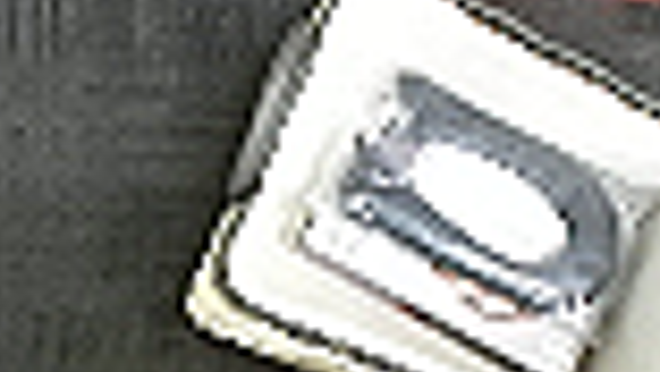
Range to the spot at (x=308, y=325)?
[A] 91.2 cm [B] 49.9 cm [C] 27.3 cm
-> [B]
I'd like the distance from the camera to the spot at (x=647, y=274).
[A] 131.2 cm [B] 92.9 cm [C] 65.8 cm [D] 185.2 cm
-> [C]
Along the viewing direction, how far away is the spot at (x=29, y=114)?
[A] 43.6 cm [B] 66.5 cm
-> [B]
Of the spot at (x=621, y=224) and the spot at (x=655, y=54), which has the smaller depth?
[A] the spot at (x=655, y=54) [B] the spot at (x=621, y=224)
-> [B]
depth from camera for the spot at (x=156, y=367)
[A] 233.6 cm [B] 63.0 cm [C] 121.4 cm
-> [B]
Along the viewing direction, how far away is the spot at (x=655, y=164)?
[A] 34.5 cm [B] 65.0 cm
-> [B]
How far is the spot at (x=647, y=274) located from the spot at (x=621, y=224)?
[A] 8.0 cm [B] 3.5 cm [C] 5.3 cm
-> [C]
